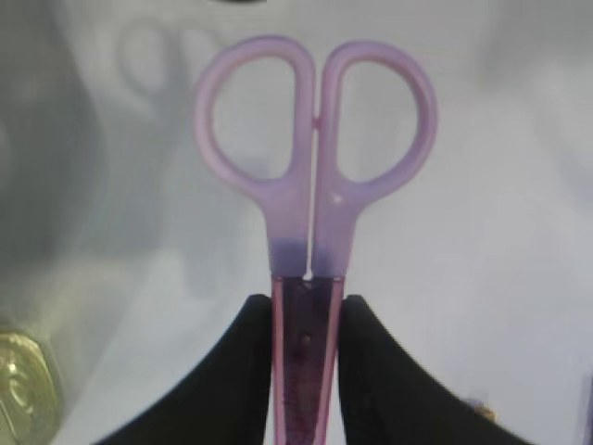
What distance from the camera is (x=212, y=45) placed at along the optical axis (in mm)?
235

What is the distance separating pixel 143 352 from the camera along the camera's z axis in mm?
234

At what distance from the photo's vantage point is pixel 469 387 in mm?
251

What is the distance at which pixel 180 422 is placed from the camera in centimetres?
6.6

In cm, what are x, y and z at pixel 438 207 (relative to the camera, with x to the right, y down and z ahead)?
(7.7, 0.0, 24.9)

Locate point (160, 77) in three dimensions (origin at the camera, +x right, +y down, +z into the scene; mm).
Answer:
(-70, -66, 233)

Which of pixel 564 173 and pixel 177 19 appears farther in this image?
pixel 564 173

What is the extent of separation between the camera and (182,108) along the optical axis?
0.235 meters

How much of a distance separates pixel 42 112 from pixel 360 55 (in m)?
0.164

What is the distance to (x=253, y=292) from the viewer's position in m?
0.240

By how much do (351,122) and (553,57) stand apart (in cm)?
11.9

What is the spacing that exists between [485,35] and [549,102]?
0.169ft

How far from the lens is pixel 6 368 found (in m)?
0.224

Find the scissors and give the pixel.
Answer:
(316, 185)

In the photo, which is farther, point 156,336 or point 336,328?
point 156,336

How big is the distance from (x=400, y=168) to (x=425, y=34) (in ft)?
0.239

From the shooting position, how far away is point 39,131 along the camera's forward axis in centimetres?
22.8

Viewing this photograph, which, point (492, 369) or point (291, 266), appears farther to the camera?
point (492, 369)
